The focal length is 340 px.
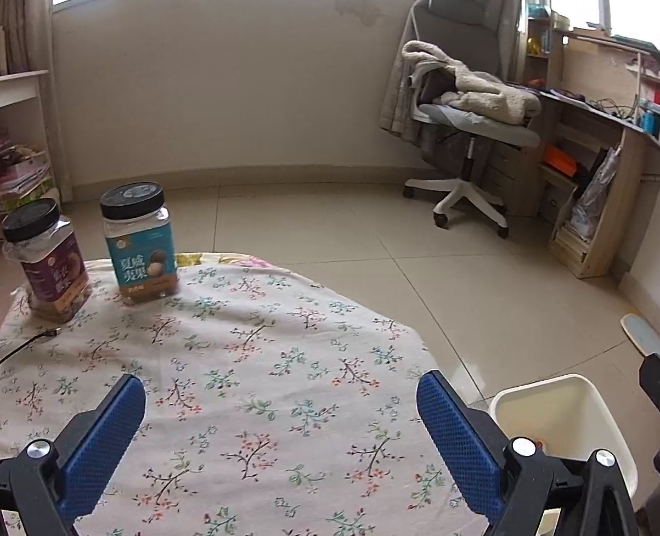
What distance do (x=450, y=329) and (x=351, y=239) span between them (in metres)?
0.515

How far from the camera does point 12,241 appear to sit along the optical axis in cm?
29.2

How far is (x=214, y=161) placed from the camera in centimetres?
152.6

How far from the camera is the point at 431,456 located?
11.58 inches

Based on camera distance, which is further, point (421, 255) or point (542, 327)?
point (421, 255)

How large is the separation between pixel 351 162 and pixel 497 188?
834mm

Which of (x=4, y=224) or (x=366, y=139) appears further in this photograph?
(x=366, y=139)

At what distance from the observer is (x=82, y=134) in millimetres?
1208

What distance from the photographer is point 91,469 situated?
0.060 m

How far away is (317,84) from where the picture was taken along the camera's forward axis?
4.753 ft

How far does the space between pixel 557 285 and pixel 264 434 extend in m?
1.282

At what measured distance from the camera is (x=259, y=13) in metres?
1.191

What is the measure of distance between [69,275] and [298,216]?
1.029 meters

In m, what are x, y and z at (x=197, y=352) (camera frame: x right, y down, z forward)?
(-0.160, 0.103, 0.381)

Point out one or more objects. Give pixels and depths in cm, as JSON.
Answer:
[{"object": "floral cloth", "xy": [233, 360], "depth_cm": 38.0}]

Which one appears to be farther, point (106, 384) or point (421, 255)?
point (421, 255)

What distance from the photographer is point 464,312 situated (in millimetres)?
930

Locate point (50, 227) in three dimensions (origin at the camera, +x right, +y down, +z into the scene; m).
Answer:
(-0.359, -0.059, 0.327)
